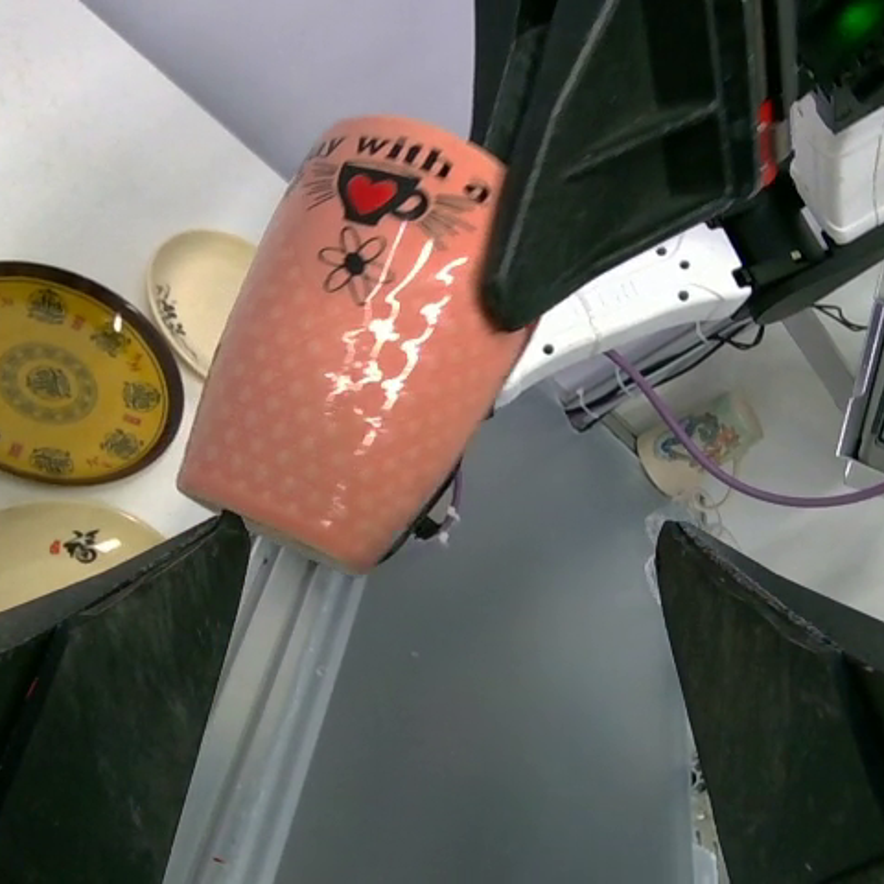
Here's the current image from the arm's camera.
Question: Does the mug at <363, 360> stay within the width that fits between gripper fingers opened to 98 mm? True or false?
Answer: True.

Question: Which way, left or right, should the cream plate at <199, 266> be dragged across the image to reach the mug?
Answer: right

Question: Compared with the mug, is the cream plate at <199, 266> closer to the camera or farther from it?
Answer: farther

